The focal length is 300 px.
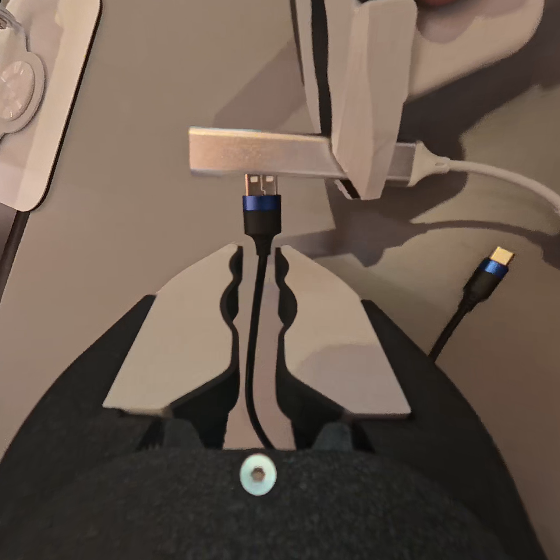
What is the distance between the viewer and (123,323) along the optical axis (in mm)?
81

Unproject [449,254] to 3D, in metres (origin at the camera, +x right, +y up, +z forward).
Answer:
(0.088, 0.014, 0.161)

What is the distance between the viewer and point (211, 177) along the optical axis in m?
0.211

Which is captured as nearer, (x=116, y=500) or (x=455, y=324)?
(x=116, y=500)

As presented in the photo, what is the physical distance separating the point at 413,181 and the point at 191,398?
10.7cm

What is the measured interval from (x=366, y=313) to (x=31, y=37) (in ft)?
1.436

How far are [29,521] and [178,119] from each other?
0.246 metres

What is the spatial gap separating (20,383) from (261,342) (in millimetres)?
250

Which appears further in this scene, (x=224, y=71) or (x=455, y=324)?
(x=224, y=71)

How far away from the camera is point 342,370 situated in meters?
0.074

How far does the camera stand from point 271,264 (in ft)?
0.632

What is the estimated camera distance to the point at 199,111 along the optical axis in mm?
217

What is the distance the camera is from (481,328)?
0.154m

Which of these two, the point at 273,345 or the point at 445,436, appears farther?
the point at 273,345

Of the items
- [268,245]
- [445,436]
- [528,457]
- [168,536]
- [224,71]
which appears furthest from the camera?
[224,71]

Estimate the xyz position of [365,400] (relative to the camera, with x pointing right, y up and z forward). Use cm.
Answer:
(1.9, -2.7, 6.8)

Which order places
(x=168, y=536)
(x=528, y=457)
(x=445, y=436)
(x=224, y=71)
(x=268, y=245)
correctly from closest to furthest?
1. (x=168, y=536)
2. (x=445, y=436)
3. (x=268, y=245)
4. (x=528, y=457)
5. (x=224, y=71)

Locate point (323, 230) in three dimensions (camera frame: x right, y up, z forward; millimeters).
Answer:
(26, 31, 182)

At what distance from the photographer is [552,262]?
0.481 feet

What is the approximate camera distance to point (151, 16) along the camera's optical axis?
23.9 centimetres

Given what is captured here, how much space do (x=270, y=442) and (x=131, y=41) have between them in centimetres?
33.9

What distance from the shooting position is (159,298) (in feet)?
0.298
